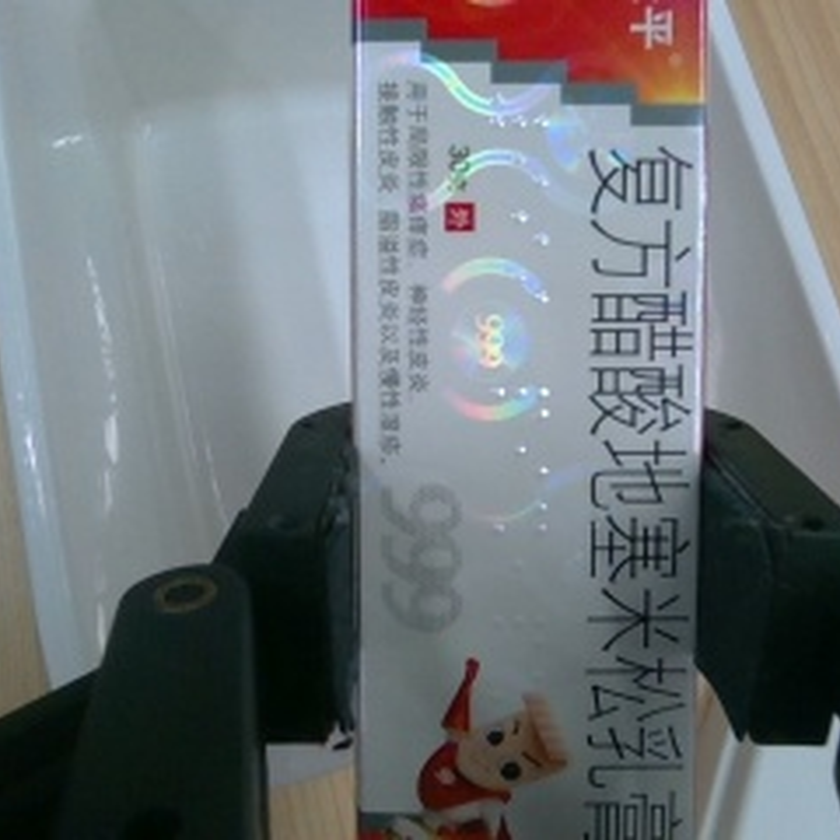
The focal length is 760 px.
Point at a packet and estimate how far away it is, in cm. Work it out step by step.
Location: (526, 96)
Opposite edges: (355, 419), (701, 419)
Size in the image = 701 - 355 = 346 px
True size ~ 3.9 cm
Distance from the camera = focal length * true size / size in the image = 760 * 3.9 / 346 = 8.6 cm
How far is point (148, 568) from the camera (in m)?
0.263
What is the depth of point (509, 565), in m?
0.086
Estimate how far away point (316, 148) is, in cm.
30.7
